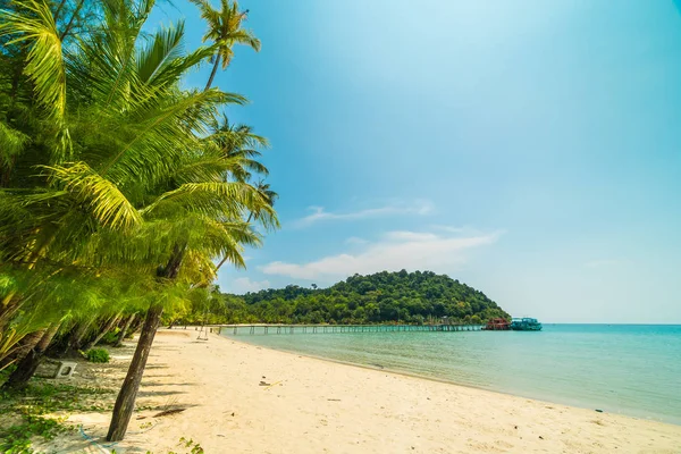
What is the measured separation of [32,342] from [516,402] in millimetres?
12573

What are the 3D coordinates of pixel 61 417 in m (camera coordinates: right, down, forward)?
(-4.66, 3.18, 5.65)

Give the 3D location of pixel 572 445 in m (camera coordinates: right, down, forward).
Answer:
(4.62, 4.35, 6.72)

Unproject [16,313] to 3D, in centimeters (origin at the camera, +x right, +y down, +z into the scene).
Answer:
(-435, 116, 453)

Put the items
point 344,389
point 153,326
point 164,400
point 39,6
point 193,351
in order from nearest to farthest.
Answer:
point 39,6, point 153,326, point 164,400, point 344,389, point 193,351

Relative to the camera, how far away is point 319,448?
18.1ft

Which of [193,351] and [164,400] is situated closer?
[164,400]

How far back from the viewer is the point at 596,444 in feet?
22.7

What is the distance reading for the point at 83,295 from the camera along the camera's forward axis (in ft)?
12.0

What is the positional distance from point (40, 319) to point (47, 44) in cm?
321

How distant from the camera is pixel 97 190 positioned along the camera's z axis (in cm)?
271

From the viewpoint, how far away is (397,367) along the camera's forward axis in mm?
19594

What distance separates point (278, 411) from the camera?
7.76 m

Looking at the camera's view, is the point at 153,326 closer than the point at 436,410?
Yes

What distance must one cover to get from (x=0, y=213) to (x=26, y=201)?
250mm

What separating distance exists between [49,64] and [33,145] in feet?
4.07

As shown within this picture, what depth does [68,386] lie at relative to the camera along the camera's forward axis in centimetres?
794

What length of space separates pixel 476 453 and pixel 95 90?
750cm

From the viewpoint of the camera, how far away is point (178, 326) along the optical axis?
62688 millimetres

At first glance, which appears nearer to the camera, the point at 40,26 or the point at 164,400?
the point at 40,26

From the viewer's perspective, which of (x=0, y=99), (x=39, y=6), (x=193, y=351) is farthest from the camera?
(x=193, y=351)

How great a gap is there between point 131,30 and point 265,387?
10320mm

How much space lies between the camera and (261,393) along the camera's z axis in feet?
32.2
